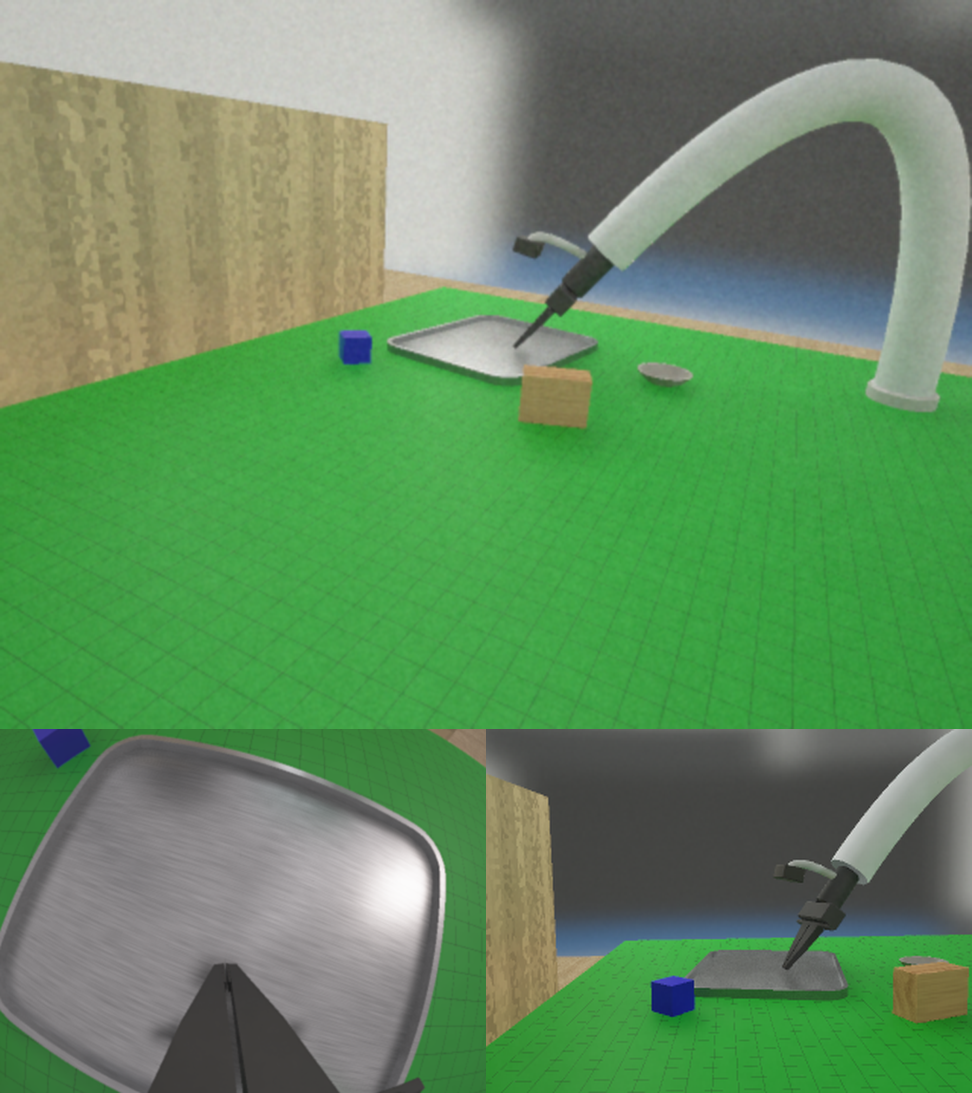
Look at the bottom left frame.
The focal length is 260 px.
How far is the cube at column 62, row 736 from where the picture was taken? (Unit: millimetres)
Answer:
~160 mm
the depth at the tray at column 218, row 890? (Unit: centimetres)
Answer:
~16.2 cm
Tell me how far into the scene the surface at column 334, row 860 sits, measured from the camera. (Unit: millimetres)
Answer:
~175 mm
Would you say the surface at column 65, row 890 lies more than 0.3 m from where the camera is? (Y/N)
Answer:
N
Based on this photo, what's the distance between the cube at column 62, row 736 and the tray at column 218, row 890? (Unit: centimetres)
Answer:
~20.4 cm
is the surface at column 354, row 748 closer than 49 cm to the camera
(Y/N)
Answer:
Y
